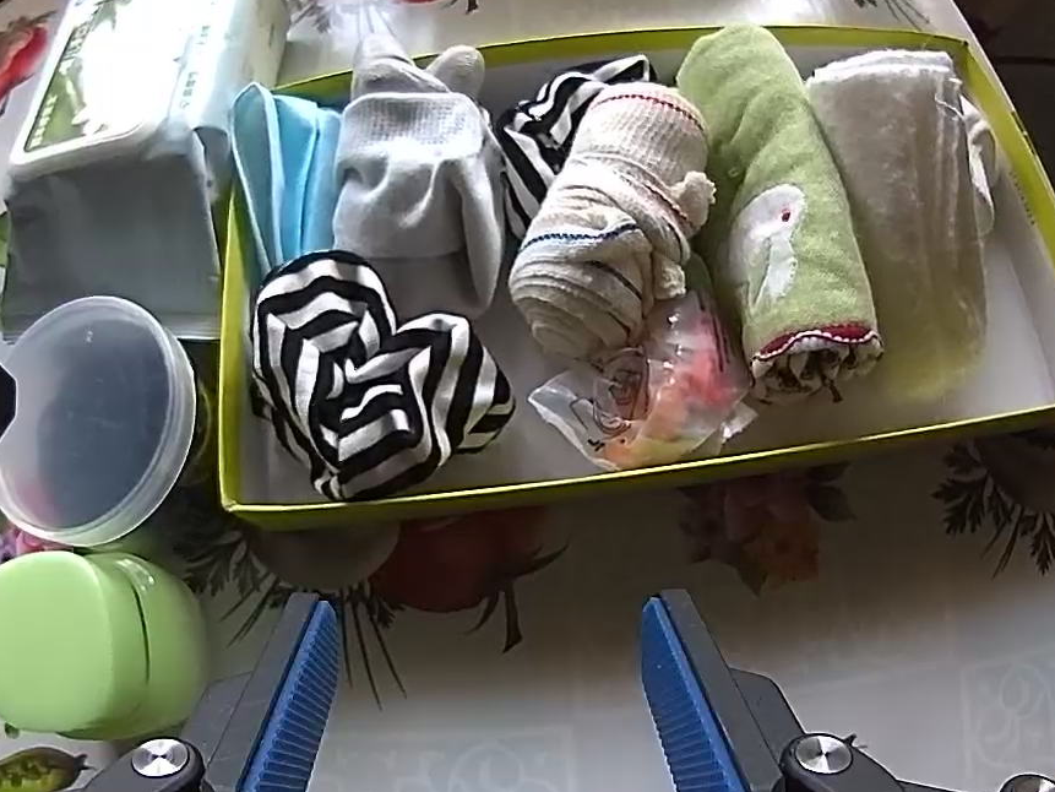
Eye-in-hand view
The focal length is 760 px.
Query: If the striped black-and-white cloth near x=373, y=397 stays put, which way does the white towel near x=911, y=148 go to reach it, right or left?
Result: left
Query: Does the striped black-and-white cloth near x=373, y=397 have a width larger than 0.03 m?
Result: yes
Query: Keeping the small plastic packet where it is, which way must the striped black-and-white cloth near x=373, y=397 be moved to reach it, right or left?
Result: right
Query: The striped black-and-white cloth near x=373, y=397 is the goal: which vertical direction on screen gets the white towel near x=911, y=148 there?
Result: down
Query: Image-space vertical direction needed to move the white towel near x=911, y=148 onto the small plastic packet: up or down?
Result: down
